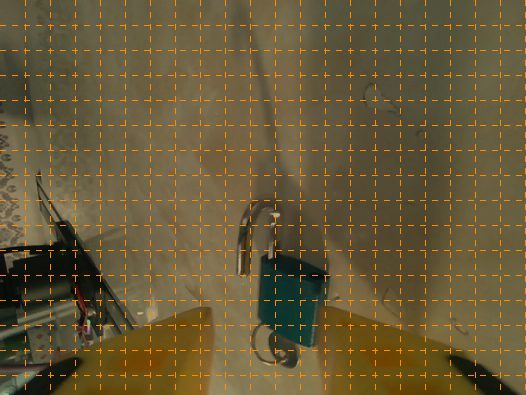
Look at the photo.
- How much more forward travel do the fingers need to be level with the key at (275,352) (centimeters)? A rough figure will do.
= 2
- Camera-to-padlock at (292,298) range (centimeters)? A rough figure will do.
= 10
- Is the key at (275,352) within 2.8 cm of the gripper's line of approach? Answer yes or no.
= no
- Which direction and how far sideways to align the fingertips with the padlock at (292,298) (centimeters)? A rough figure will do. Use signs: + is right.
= +1
